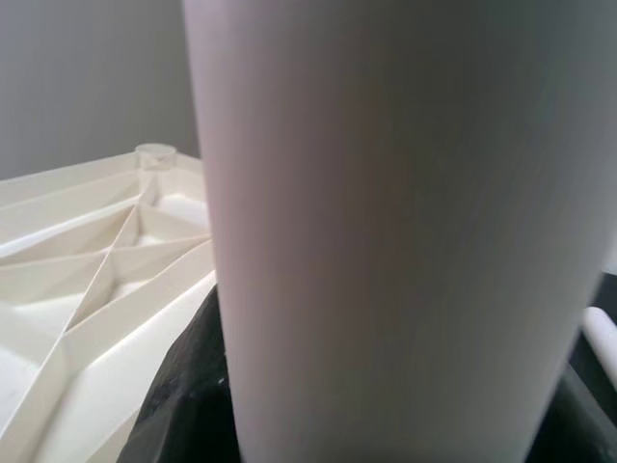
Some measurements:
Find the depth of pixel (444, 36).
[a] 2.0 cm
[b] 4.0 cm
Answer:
[b] 4.0 cm
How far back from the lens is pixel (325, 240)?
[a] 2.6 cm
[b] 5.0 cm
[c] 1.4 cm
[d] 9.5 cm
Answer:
[b] 5.0 cm
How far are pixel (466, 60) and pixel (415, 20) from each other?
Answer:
0.7 cm
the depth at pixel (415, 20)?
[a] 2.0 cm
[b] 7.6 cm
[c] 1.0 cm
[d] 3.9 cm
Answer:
[d] 3.9 cm
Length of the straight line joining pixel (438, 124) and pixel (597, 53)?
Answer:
1.9 cm
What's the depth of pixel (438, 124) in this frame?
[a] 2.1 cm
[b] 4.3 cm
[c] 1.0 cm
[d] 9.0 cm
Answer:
[b] 4.3 cm
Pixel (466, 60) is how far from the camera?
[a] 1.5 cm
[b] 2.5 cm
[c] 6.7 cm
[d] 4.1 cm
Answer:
[d] 4.1 cm
